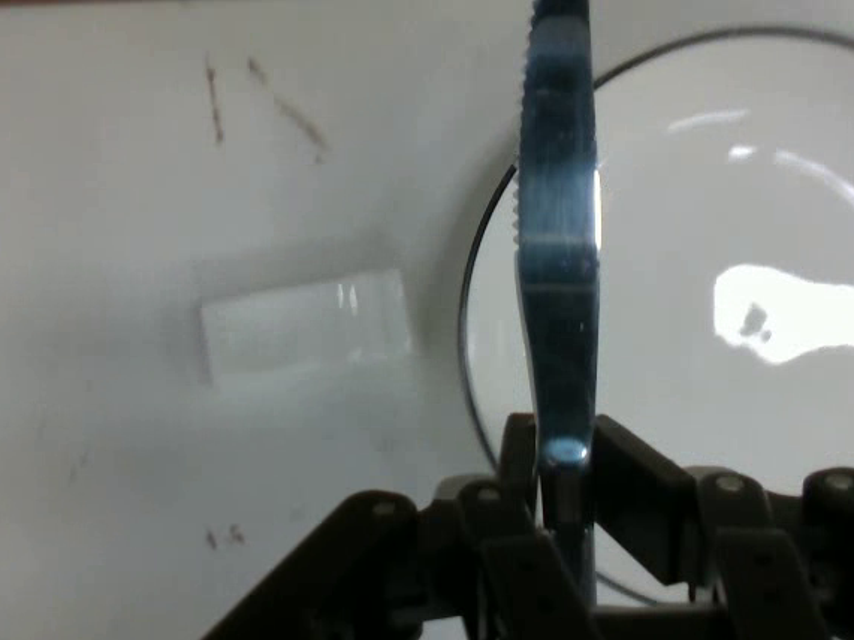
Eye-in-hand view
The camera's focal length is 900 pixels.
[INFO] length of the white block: 0.070 m
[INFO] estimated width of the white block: 0.028 m
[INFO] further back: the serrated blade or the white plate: The white plate
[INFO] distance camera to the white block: 0.305 m
